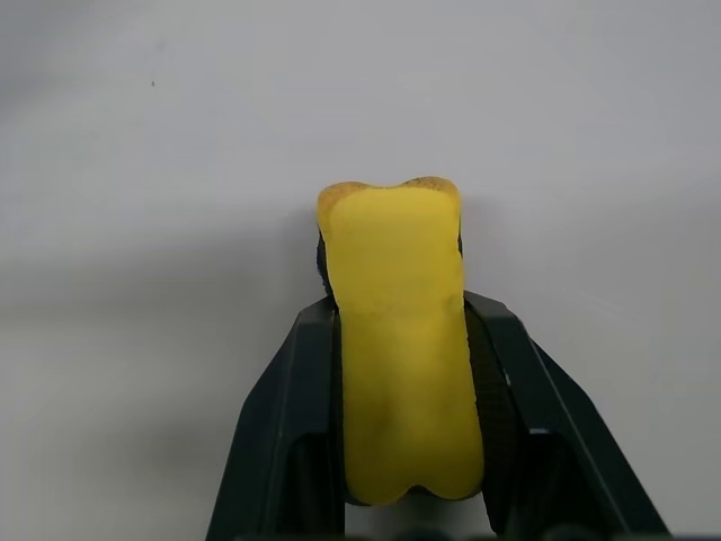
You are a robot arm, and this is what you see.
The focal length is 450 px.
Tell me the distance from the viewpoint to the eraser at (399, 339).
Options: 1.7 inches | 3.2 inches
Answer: 3.2 inches
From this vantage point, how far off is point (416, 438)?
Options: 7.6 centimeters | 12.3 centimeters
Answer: 7.6 centimeters
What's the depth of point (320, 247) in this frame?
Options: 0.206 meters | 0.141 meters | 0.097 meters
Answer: 0.097 meters
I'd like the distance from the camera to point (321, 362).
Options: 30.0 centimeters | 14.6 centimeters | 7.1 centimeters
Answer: 7.1 centimeters
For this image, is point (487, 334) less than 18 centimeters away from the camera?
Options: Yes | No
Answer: Yes
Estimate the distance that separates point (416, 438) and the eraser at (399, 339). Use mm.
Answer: 17 millimeters
